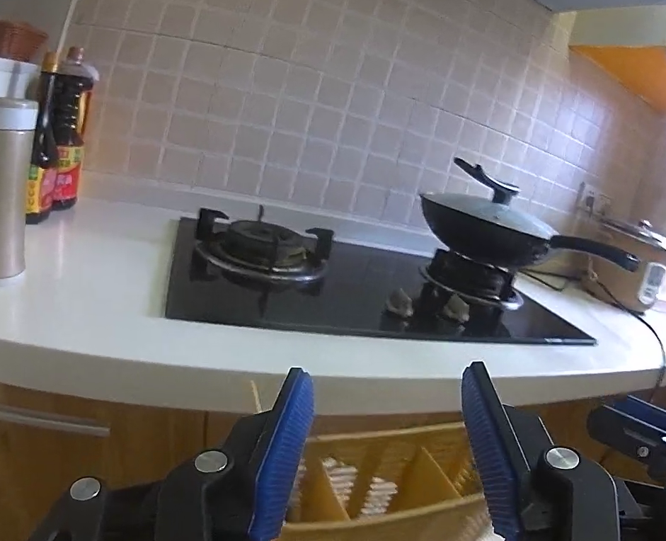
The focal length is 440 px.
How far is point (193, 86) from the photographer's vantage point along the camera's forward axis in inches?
31.76

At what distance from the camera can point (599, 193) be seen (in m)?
1.204

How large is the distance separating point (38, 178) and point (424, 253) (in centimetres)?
85.0

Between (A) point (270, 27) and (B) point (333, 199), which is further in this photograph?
(B) point (333, 199)

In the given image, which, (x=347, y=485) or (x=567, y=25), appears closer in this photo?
(x=347, y=485)

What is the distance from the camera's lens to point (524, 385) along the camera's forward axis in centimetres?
51.6

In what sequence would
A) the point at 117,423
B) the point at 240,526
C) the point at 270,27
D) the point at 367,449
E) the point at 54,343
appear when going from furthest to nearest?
the point at 270,27 → the point at 117,423 → the point at 54,343 → the point at 367,449 → the point at 240,526

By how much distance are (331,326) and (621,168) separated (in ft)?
4.094

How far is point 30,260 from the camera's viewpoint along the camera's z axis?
0.465 meters

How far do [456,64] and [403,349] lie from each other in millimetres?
760

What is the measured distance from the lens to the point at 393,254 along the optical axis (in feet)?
3.052

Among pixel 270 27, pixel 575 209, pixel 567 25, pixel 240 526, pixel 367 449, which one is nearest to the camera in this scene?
pixel 240 526

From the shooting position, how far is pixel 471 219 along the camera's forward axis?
2.320ft

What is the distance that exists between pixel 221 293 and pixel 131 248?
18.6cm

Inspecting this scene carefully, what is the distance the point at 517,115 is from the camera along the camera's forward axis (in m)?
1.031

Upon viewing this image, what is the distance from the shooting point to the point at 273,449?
3.48 inches

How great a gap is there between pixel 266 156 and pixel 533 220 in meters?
0.558

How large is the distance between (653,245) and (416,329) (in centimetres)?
86.1

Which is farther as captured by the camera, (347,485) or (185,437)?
(185,437)

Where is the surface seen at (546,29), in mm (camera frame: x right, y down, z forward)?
(562, -669, 958)

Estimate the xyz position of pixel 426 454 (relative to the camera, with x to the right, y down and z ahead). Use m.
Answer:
(0.068, 0.139, 0.303)

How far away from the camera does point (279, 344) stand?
452mm

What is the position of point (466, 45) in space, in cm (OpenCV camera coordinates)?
(30.9, -55.1, 92.6)
